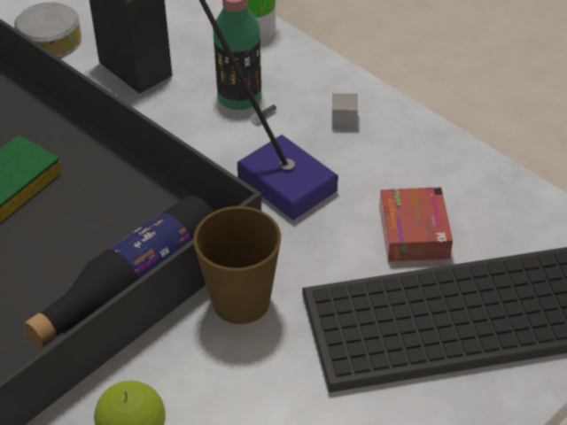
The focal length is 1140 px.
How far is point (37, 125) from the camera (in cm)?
140.6
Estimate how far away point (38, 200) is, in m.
1.315
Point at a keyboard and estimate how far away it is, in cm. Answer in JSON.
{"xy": [439, 319], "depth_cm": 117.0}
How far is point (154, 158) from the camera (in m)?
1.337
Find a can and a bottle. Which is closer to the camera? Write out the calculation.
Can: pixel (50, 27), depth ≈ 149.3 cm
Bottle: pixel (119, 268), depth ≈ 115.4 cm
Depths: 115.4 < 149.3
Closer: bottle
